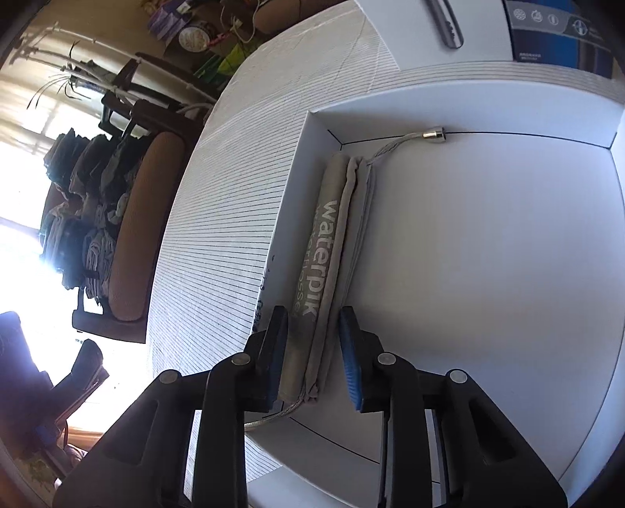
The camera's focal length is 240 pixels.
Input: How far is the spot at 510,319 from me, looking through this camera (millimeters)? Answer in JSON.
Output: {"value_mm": 77}
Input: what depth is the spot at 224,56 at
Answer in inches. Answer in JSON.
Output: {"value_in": 38.1}
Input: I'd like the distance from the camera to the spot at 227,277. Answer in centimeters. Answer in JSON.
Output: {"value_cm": 20.9}
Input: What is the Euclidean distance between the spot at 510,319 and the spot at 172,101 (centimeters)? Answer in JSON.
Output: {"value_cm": 167.9}
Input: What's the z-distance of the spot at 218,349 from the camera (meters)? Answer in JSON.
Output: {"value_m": 0.197}
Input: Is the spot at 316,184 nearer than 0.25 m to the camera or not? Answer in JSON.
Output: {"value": true}
